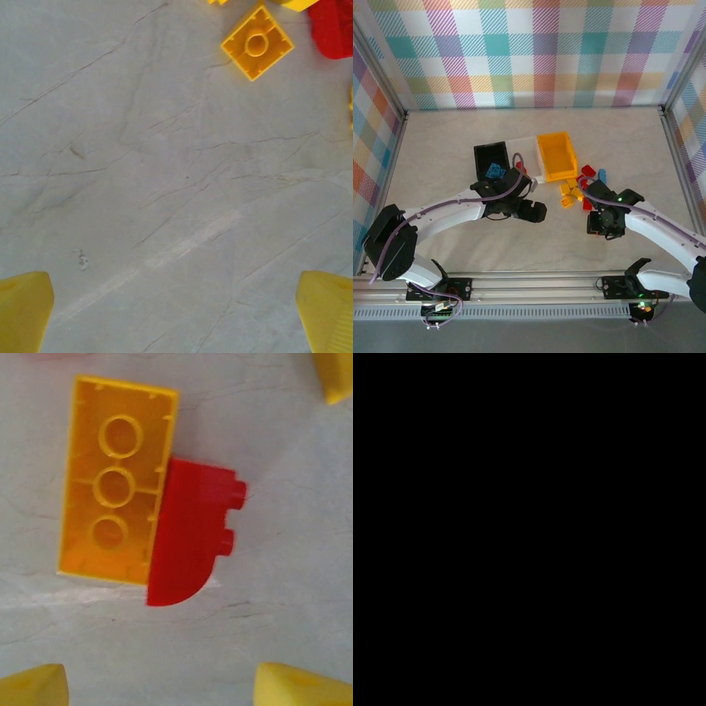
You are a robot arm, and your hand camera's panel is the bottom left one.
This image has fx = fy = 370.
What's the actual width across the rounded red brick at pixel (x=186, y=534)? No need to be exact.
about 1 inch

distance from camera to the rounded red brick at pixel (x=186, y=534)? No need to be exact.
about 4 inches

